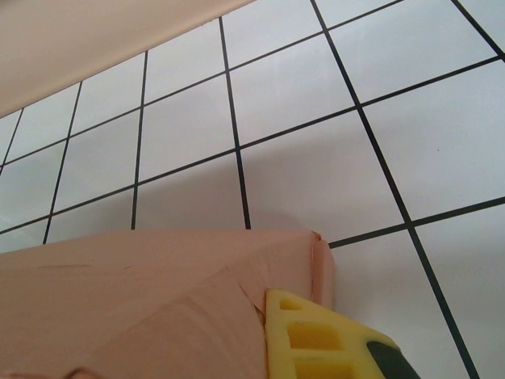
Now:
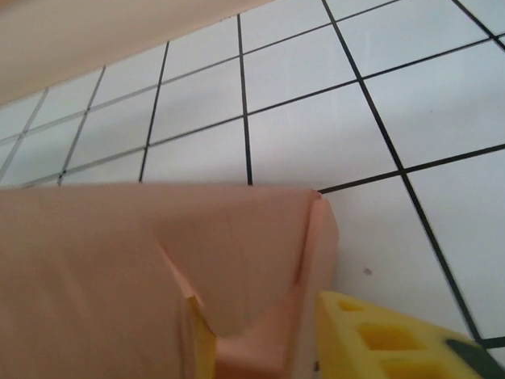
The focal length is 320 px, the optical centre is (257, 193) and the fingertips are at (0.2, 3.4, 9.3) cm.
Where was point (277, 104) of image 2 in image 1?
[271, 136]
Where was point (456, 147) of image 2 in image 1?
[466, 196]
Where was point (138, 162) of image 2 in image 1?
[129, 205]
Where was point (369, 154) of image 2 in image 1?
[374, 203]
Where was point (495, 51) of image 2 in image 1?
[504, 73]
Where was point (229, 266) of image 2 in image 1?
out of view
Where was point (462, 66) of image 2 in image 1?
[468, 92]
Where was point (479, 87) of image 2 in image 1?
[488, 120]
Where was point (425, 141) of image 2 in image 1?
[433, 187]
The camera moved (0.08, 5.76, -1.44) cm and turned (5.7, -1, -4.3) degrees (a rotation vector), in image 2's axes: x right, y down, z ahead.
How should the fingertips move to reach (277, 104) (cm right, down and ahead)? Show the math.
In image 1: (271, 136)
Lens distortion: small
Without the rotation = (271, 136) rotated by (-5.7, 1, 4.3) degrees = (279, 170)
Shift in y = 170 − 104 = 66 px
Pixels from centre = 170 − 193 = -23 px
Depth = (focal length × move down − pixels from centre × move ahead) ÷ shift = (320 × 5.76 − (-23) × (-1.44)) ÷ 66 = (1843.2 − 33.12) ÷ 66 = 1810.08 ÷ 66 = 27.4 cm
Right of the camera = (x − centre x) × depth ÷ focal length = (277 − 257) × 27.4 ÷ 320 = 1.7 cm
Down from the camera = (y − centre y) × depth ÷ focal length = (104 − 193) × 27.4 ÷ 320 = -7.6 cm
Offset = (right, down, depth) − fingertips = (1.7, -7.6, 27.4) − (0.2, 3.4, 9.3) = (1.5, -11.0, 18.1) cm
Is that point where the fingertips would close? no
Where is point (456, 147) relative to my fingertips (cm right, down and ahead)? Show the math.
In image 1: (466, 196)
Lens distortion: small
Without the rotation = (466, 196) rotated by (-5.7, 1, 4.3) degrees = (474, 244)
Shift in y = 244 − 147 = 97 px
Pixels from centre = 244 − 193 = 51 px
Depth = (focal length × move down − pixels from centre × move ahead) ÷ shift = (320 × 5.76 − 51 × (-1.44)) ÷ 97 = (1843.2 − (-73.44)) ÷ 97 = 1916.64 ÷ 97 = 19.8 cm
Right of the camera ≈ 12.5 cm
Down from the camera ≈ -2.8 cm
Offset = (right, down, depth) − fingertips = (12.5, -2.8, 19.8) − (0.2, 3.4, 9.3) = (12.3, -6.2, 10.5) cm
Is that point where the fingertips would close? no
